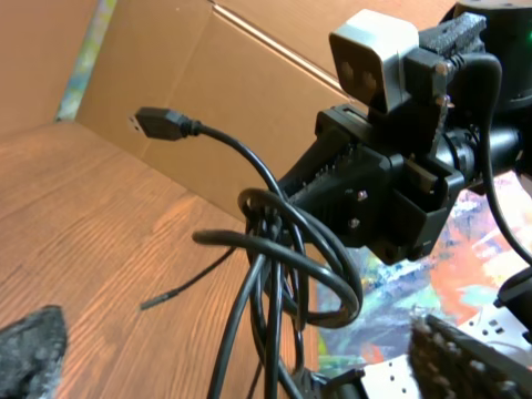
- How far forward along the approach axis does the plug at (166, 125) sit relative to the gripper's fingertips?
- approximately 10.6 cm
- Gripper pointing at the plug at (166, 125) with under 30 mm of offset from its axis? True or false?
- false
